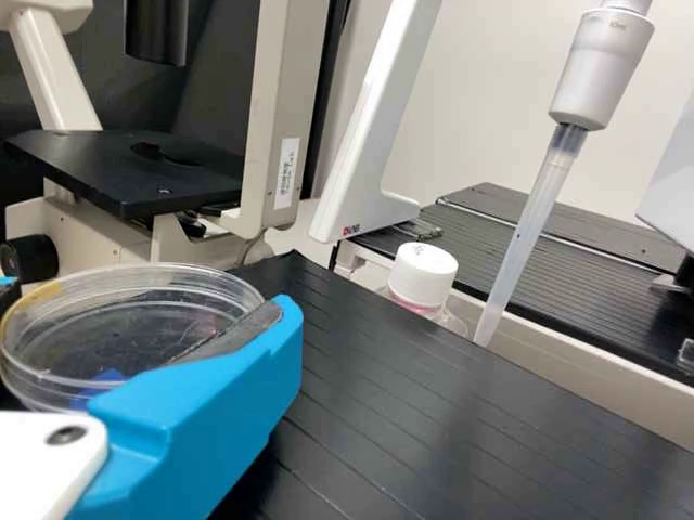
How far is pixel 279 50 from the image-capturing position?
30.0cm

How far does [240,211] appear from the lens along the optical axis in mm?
351

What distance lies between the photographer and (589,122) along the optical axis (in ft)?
0.88

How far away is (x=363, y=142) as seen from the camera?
346 mm

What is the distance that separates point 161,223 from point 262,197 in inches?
2.91

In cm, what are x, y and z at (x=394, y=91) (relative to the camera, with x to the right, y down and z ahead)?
(3.4, -12.0, 34.9)

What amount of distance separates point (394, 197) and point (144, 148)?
0.713 ft

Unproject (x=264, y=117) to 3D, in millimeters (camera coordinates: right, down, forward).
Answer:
(-54, -93, 322)

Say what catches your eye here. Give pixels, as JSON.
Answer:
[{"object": "clear round petri dish", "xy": [110, 347]}, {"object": "white-capped bottle", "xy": [423, 276]}]

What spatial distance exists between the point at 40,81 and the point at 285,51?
0.879 ft

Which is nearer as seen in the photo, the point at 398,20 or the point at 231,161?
the point at 398,20

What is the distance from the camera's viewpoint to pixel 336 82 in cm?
120.6

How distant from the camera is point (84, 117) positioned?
46.7cm

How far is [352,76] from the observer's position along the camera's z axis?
1.18 meters

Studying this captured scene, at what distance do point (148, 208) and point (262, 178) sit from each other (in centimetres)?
7.8

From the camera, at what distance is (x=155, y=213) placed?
1.083 feet
